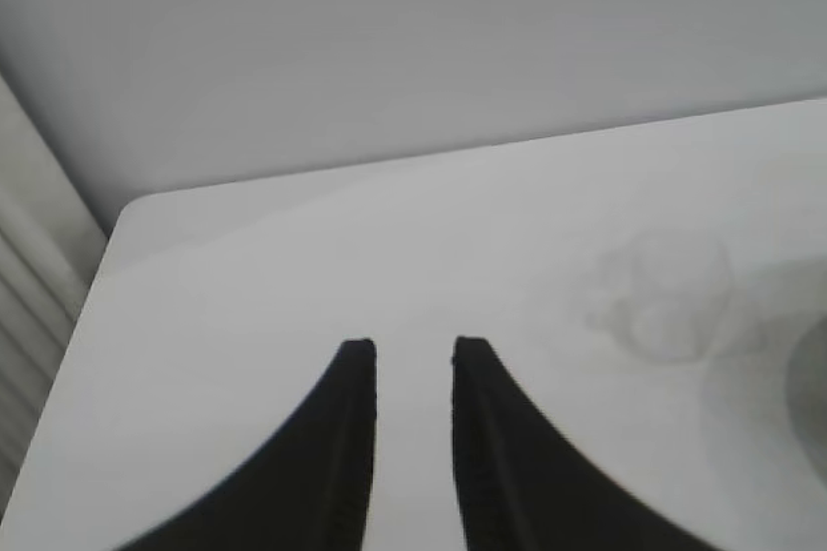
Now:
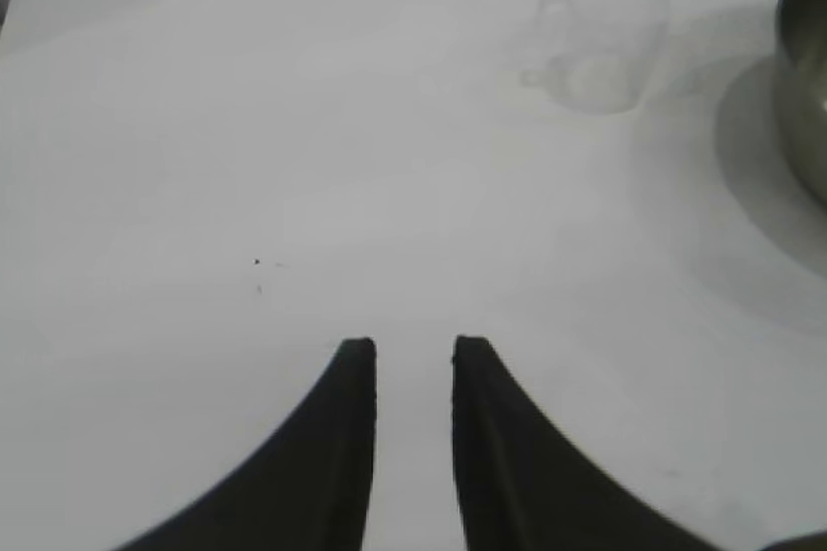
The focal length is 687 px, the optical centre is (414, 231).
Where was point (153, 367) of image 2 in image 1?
out of view
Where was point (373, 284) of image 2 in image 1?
[438, 540]
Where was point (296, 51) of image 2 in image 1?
[372, 281]
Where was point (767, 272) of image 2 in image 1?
out of view
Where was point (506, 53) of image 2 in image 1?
[571, 295]
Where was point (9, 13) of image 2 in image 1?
[117, 226]
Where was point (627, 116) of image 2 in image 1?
[694, 370]
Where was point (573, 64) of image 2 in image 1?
[637, 311]
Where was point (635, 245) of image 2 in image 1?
[710, 518]
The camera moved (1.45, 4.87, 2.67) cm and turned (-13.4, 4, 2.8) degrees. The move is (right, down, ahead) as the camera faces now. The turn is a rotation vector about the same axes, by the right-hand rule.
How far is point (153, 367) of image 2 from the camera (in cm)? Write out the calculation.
In image 1: out of view, so can't triangulate
Estimated depth: about 37.1 cm
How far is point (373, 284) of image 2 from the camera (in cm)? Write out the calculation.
In image 1: (438, 540)
Lens distortion: small
Corrected for the turn = (438, 540) rotated by (13.4, -4, -2.8) degrees = (400, 362)
Parallax in y = 362 - 284 = 78 px
Pixels from centre = 362 - 231 = 131 px
Depth = (focal length * move down - pixels from centre * move ahead) / parallax = (687 * 4.87 - 131 * 2.67) / 78 = (3345.69 - 349.77) / 78 = 2995.92 / 78 = 38.4 cm
